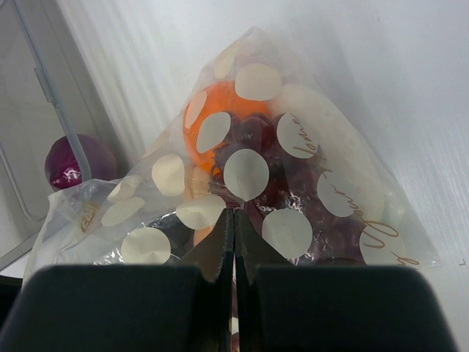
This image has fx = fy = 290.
Sideways, where's the onion @ x=61, y=168 compared to the fingertips? No need to be exact. Use a full sentence.
Seen from the wrist camera, the onion @ x=61, y=168 is offset from the fingertips by 18cm left.
Give me the range from the camera to the onion @ x=61, y=168. No need to be exact. Use a full sentence.
The onion @ x=61, y=168 lies at roughly 29cm from the camera.
